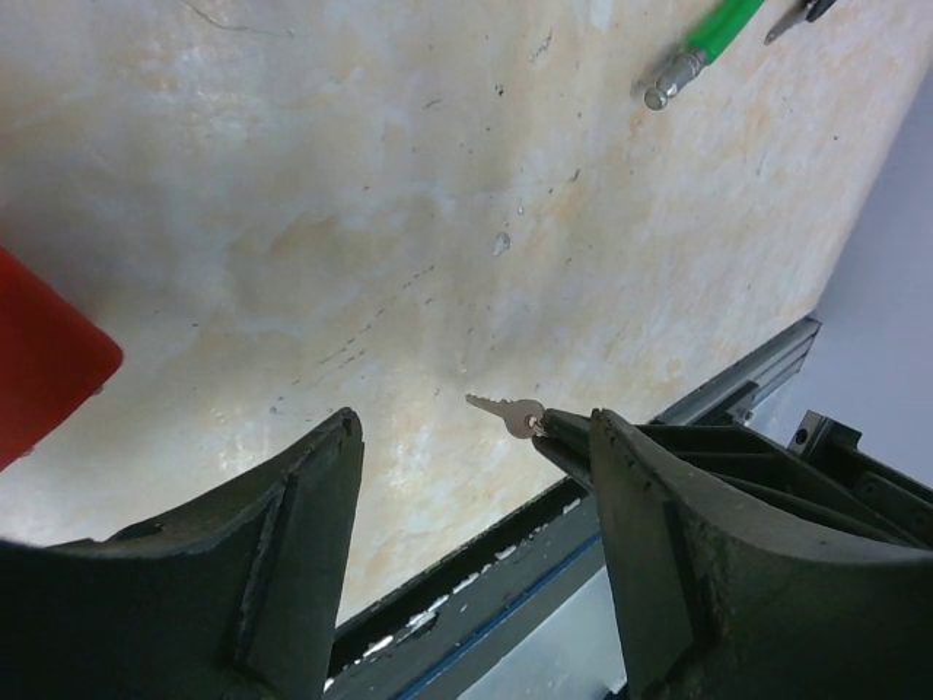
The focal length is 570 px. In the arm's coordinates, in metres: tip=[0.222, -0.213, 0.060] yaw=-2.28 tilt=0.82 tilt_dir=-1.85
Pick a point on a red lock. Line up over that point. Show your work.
Red lock: at (60, 358)
Going straight down, the gripper lands at: (363, 348)
Error right in the image ≈ -0.076 m
Error up in the image ≈ 0.041 m
Image right, in the arm's axes = (cos(yaw), sin(yaw)) = (cos(-2.28), sin(-2.28)) = (-0.651, -0.759)
Image up, in the arm's axes = (-sin(yaw), cos(yaw)) = (0.759, -0.651)
Move = error right × image right + error up × image up = -0.076 × (-0.651, -0.759) + 0.041 × (0.759, -0.651) = (0.081, 0.031) m
Target = tip + move = (0.222, -0.213) + (0.081, 0.031) = (0.303, -0.182) m
Distance to move = √(0.081² + 0.031²) = 0.087 m
Lined up before the move (within 0.02 m)? 0.087 ≥ 0.02, so no
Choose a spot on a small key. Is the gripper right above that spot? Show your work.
Small key: at (522, 414)
Going straight down, the gripper lands at: (363, 348)
Error right in the image ≈ 0.052 m
Error up in the image ≈ -0.044 m
Image right, in the arm's axes = (cos(yaw), sin(yaw)) = (cos(-2.28), sin(-2.28)) = (-0.651, -0.759)
Image up, in the arm's axes = (-sin(yaw), cos(yaw)) = (0.759, -0.651)
Move = error right × image right + error up × image up = 0.052 × (-0.651, -0.759) + (-0.044) × (0.759, -0.651) = (-0.067, -0.011) m
Target = tip + move = (0.222, -0.213) + (-0.067, -0.011) = (0.155, -0.224) m
Distance to move = √((-0.067)² + (-0.011)²) = 0.068 m
Lined up (within 0.02 m)? 0.068 ≥ 0.02, so no
